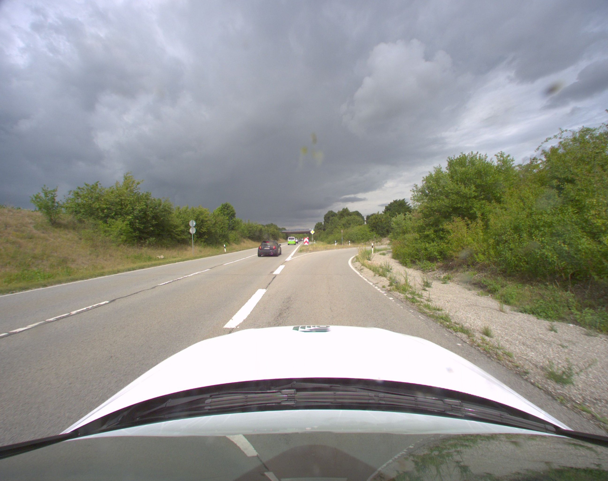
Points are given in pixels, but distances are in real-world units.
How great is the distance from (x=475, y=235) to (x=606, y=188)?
11.2ft

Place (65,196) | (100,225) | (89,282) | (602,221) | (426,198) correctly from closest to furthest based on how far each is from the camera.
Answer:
1. (602,221)
2. (89,282)
3. (426,198)
4. (100,225)
5. (65,196)

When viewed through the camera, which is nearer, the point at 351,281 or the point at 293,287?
the point at 293,287

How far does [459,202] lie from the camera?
1106 centimetres

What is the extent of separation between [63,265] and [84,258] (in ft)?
5.49

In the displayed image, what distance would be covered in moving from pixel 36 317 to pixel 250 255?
16755 millimetres

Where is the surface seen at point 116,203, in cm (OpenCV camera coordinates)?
(-1638, -300, 1942)

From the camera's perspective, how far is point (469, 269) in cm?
872

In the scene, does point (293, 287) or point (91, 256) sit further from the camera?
point (91, 256)

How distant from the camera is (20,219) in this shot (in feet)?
44.5

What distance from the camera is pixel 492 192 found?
424 inches

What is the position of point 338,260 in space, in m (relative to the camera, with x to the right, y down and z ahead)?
(2.04, 1.41, 15.60)

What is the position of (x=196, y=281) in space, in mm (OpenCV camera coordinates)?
(-4089, 1526, 8353)

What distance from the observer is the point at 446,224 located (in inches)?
430

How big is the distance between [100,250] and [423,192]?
69.4 ft

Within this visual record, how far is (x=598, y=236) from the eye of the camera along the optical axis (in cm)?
477

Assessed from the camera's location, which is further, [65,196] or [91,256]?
[65,196]

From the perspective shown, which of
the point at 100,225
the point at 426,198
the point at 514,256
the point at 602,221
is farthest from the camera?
the point at 100,225

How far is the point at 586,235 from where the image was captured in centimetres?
621

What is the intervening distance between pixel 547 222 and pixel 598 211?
925 millimetres

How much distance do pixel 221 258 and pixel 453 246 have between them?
1581 cm

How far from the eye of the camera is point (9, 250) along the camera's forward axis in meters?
10.9

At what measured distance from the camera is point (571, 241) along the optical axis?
5612 mm
